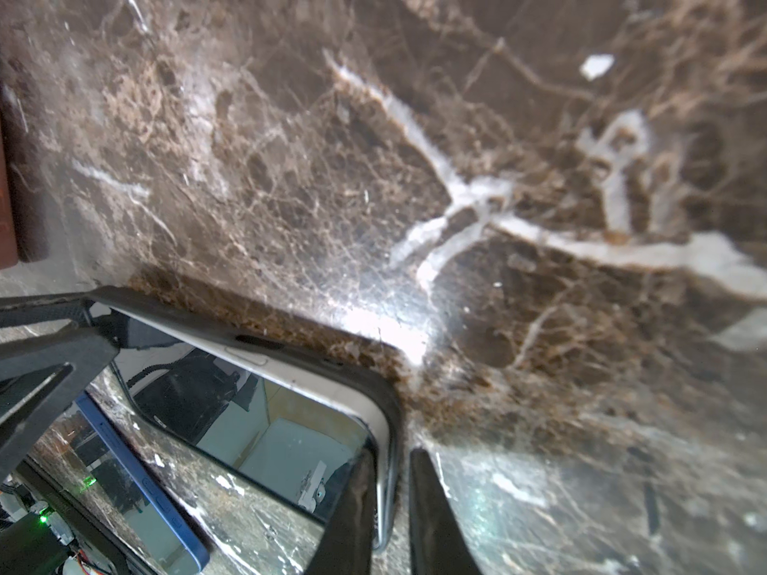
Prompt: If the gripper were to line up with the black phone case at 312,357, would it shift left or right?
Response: Left

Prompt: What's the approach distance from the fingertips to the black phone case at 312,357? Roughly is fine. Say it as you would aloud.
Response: Twenty-two millimetres

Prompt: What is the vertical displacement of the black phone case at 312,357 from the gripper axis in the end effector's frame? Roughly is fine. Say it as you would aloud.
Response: Twenty-one millimetres up

